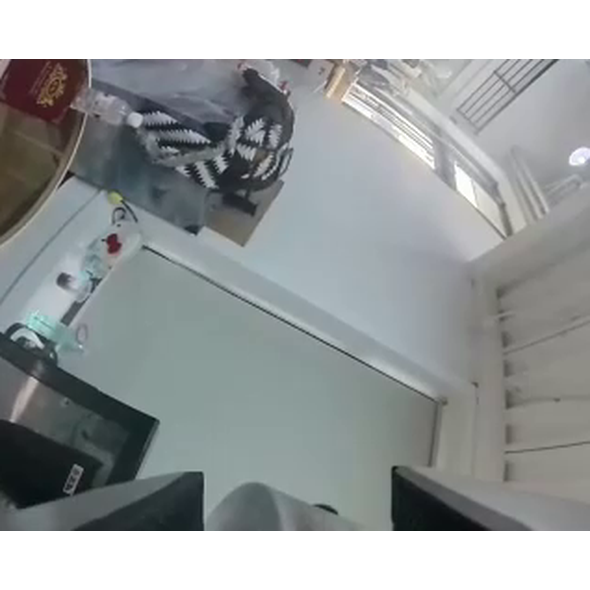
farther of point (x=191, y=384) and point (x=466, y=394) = point (x=466, y=394)
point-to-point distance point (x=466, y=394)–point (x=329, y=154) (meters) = 2.1
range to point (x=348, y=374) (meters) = 1.5
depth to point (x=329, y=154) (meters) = 2.2
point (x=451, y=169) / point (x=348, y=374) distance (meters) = 4.7
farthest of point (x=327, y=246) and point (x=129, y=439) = point (x=327, y=246)
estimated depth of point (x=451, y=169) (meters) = 4.4
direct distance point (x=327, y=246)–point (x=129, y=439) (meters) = 1.4
